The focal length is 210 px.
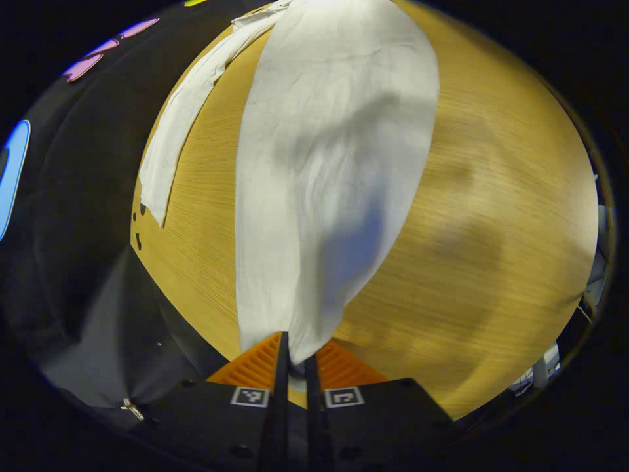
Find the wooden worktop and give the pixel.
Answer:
[489, 216]

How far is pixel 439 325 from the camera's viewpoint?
93mm

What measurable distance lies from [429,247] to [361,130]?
83 mm

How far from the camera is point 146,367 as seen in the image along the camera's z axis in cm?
30.9

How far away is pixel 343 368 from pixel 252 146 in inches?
7.13

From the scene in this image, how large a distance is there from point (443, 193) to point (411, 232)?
0.099ft

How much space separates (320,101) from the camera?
0.387ft

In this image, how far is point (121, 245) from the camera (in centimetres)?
37.9

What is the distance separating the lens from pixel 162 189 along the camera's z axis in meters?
0.273

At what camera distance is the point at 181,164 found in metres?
0.240

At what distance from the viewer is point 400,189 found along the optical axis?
0.104m

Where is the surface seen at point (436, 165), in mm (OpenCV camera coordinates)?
(66, -43, 93)

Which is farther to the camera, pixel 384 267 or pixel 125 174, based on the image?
pixel 125 174

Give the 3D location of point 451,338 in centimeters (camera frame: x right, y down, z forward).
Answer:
(8.1, 6.5, 8.8)

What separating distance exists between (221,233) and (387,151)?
16.8 cm

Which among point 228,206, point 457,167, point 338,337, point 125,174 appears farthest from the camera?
point 125,174

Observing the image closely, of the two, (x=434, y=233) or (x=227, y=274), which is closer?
(x=434, y=233)

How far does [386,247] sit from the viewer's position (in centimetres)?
11.0
